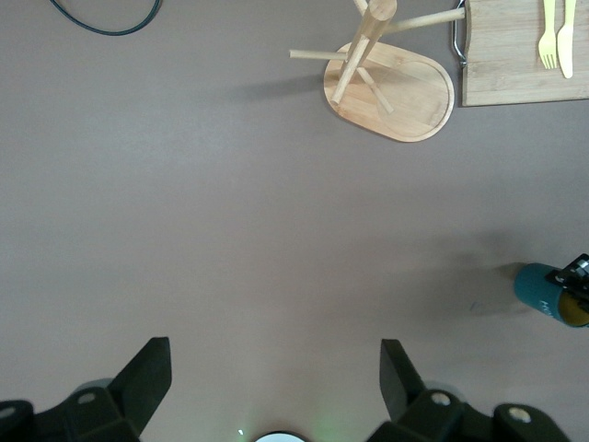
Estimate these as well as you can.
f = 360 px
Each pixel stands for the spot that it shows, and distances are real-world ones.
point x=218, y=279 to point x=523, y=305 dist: 56.9 cm
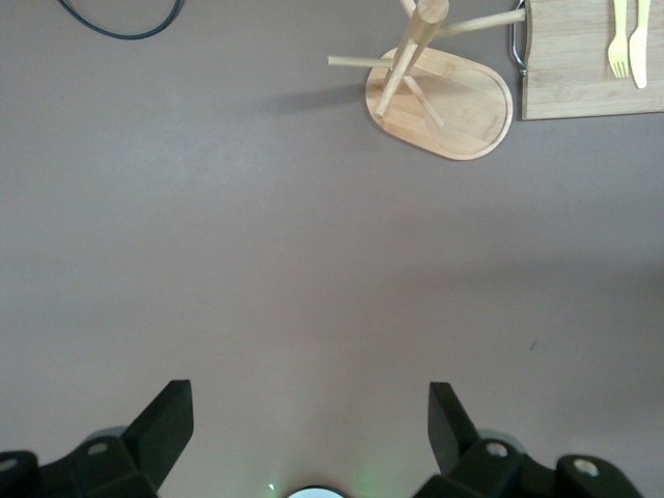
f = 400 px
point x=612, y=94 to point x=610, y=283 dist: 28.8 cm
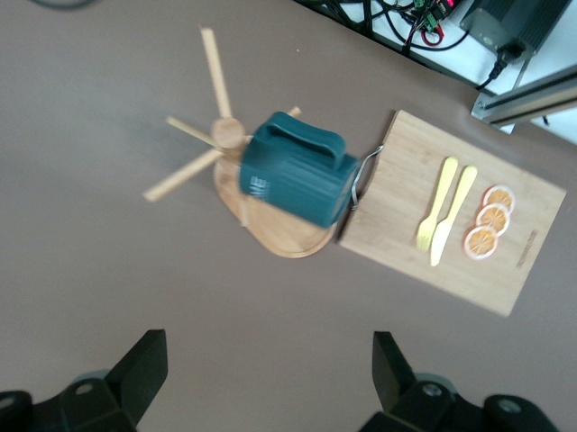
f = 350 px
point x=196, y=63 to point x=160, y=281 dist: 34.6 cm
